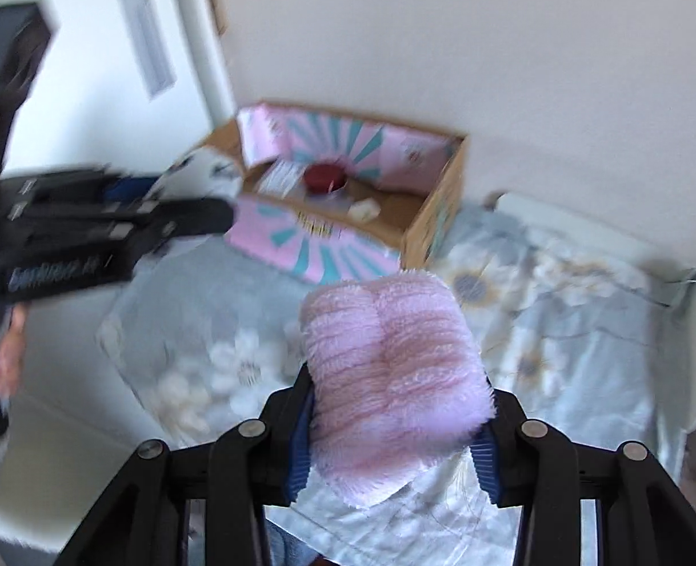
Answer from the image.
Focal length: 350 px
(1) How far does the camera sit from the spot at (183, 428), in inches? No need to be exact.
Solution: Around 11 in.
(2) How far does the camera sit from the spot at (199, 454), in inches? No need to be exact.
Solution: Around 3 in.
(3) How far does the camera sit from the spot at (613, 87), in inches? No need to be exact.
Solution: Around 7 in.
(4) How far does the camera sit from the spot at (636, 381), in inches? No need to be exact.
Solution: Around 9 in.
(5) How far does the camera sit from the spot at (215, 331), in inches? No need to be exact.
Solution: Around 13 in.
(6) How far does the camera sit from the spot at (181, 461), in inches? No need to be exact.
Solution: Around 3 in.
